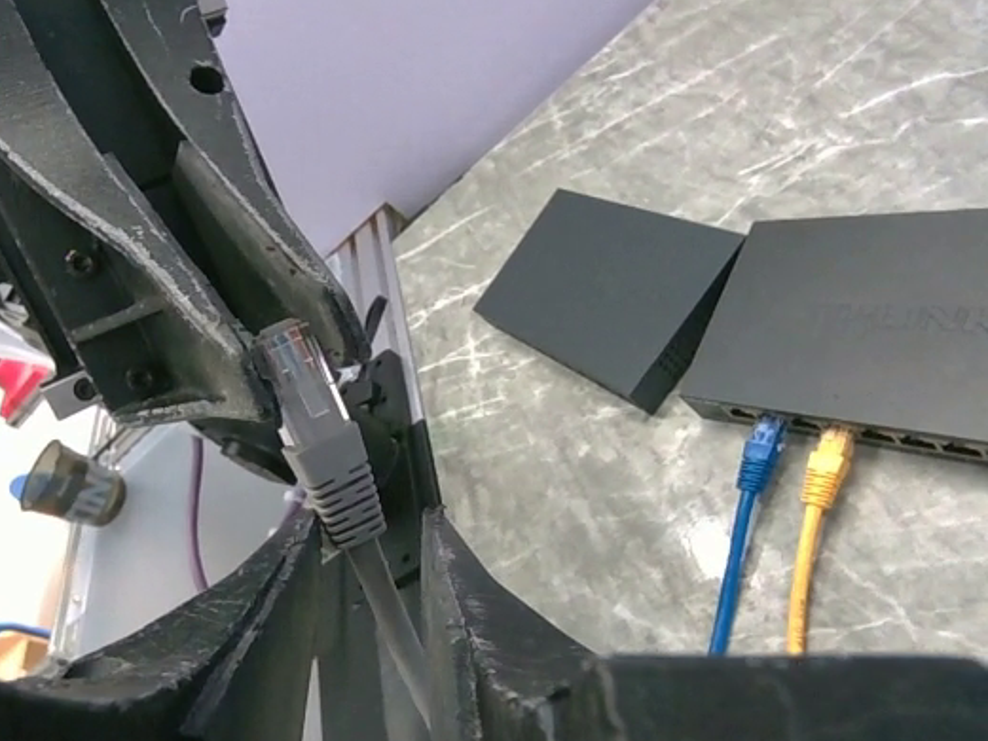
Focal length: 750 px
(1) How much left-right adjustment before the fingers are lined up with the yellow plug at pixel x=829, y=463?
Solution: Right: 0.184m
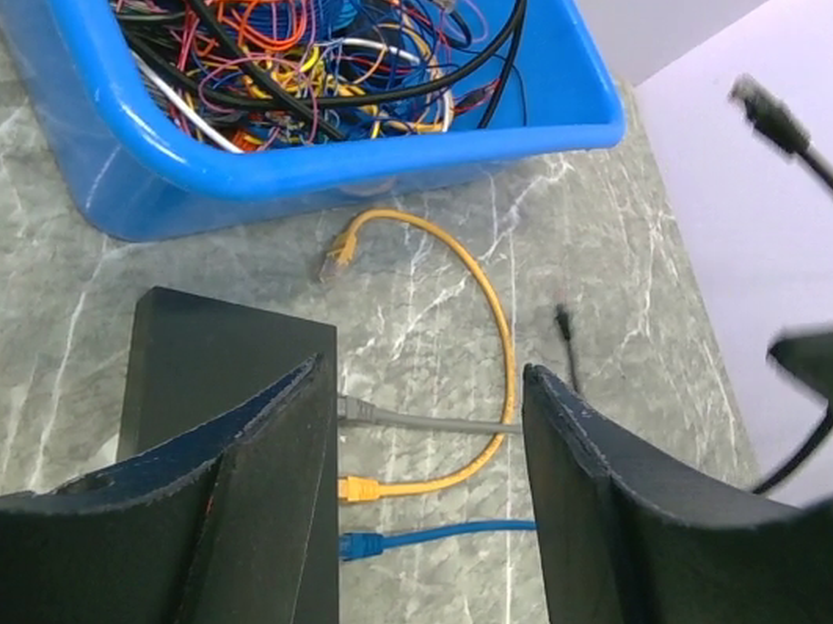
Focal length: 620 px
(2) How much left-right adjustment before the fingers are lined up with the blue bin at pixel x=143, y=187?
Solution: Left: 0.117m
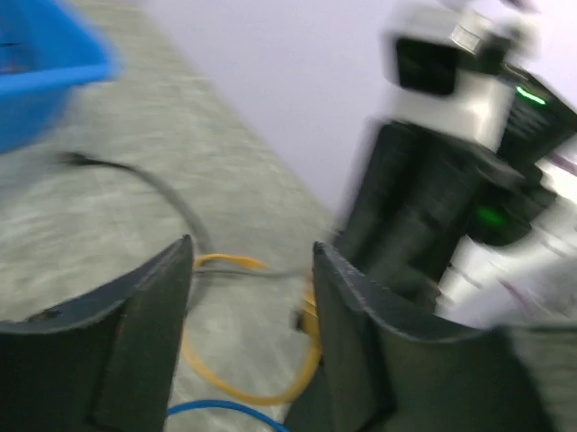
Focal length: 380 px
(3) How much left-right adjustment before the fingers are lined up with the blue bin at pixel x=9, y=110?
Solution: Left: 0.212m
